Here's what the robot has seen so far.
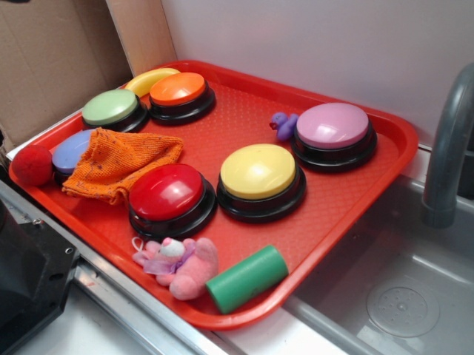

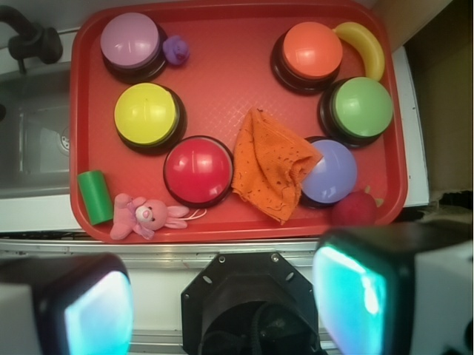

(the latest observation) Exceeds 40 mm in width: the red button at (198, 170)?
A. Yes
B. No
A
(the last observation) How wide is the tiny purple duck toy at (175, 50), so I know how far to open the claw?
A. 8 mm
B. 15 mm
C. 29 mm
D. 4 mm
C
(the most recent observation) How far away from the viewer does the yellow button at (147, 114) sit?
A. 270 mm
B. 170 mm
A
